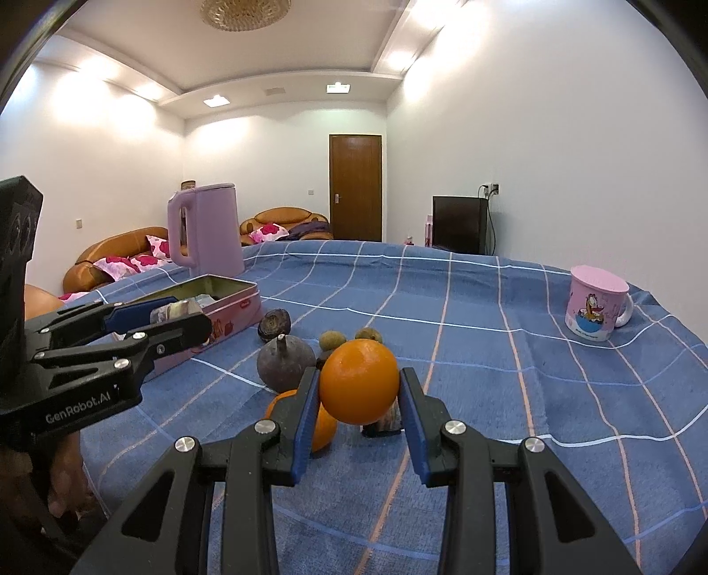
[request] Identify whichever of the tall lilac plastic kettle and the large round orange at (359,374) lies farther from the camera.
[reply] As for the tall lilac plastic kettle and the large round orange at (359,374), the farther away is the tall lilac plastic kettle.
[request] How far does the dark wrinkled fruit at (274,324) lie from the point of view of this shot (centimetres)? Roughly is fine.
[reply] The dark wrinkled fruit at (274,324) appears at a camera distance of 30 centimetres.
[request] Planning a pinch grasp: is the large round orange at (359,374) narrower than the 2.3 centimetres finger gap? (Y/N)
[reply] N
